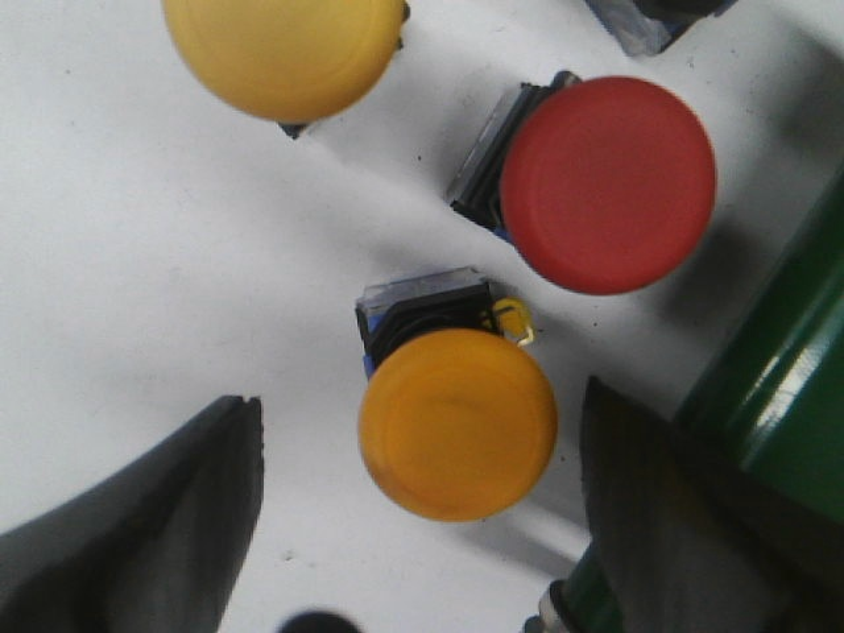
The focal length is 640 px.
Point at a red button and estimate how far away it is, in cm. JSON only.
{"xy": [605, 182], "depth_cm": 11.3}
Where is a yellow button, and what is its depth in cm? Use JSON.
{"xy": [458, 422], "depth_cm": 12.1}
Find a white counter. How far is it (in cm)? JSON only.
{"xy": [133, 265], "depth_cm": 18.3}
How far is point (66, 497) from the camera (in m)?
0.196
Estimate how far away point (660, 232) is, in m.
0.116
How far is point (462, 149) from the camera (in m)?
0.184
